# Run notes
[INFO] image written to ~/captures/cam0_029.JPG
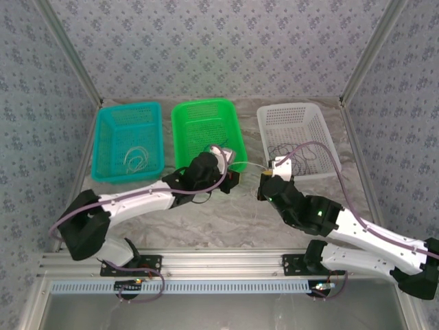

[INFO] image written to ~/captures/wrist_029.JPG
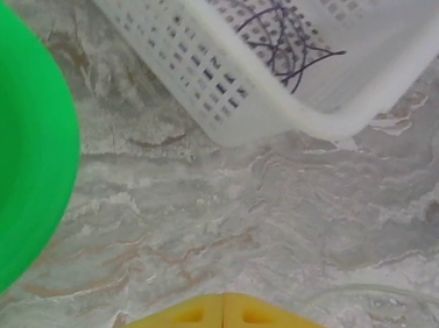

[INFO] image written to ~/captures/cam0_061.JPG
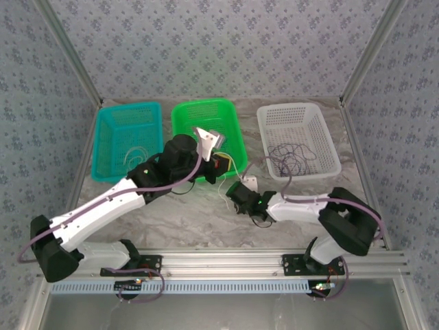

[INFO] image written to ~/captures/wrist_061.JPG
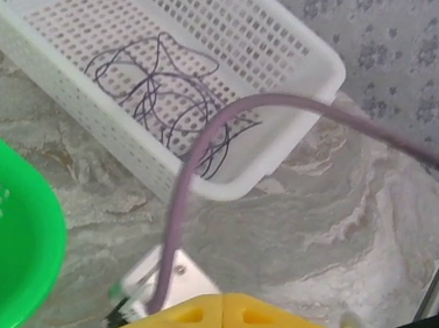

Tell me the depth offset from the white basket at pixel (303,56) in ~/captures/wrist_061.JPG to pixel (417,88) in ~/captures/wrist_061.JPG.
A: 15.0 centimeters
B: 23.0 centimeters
A
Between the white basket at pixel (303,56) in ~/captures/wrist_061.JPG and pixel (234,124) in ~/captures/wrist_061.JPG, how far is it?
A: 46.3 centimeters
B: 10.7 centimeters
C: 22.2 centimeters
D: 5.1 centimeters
B
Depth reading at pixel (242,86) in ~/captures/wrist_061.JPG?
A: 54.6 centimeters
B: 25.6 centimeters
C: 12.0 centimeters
A
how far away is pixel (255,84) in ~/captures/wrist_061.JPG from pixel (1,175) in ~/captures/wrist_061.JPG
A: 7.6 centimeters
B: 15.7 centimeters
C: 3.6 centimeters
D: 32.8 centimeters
D
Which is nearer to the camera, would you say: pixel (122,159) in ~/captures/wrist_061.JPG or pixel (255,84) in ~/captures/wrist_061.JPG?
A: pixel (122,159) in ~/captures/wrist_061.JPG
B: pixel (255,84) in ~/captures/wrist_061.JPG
A
